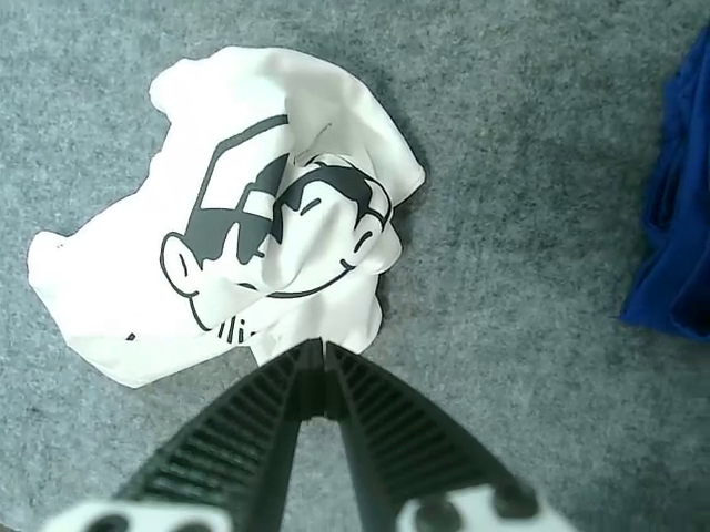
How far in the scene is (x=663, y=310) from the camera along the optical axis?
22.9 cm

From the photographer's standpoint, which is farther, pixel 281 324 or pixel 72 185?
pixel 72 185

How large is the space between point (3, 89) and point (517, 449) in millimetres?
350

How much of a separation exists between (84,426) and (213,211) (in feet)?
0.63

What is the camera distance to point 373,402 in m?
0.11

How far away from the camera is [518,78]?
243 millimetres

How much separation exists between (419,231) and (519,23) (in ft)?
0.36

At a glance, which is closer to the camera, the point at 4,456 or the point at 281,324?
the point at 281,324

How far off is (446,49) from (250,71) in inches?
4.15

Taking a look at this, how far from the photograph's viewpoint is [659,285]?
22.6 cm

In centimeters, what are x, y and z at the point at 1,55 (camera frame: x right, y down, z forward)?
(-20.6, -12.4, 29.1)

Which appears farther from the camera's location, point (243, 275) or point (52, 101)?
point (52, 101)

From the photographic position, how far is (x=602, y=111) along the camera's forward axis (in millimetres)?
238

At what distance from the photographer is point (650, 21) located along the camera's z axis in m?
0.23

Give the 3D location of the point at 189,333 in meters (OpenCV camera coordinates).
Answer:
(-0.072, 0.029, 0.219)

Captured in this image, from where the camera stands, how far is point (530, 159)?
0.803ft

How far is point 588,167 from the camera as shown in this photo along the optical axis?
0.24m
